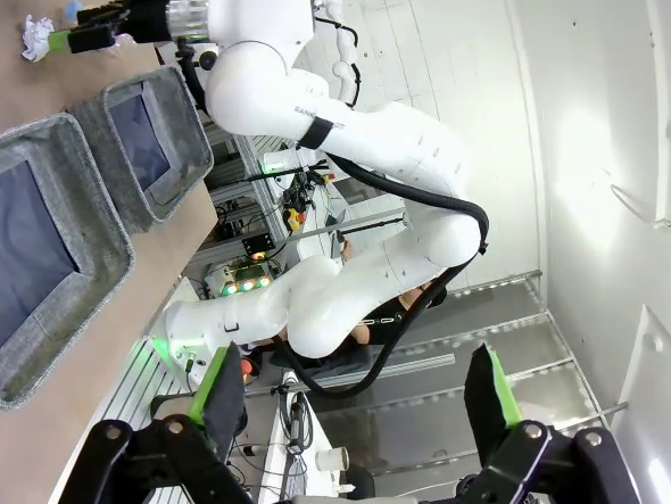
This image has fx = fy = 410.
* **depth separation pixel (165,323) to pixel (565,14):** 1.18 metres
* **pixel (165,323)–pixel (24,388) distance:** 0.58 metres
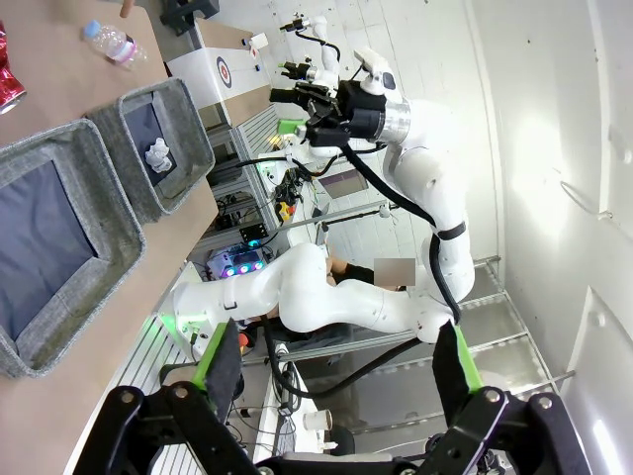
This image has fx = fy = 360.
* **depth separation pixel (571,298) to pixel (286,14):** 0.50 metres
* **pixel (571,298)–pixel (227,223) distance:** 2.59 metres
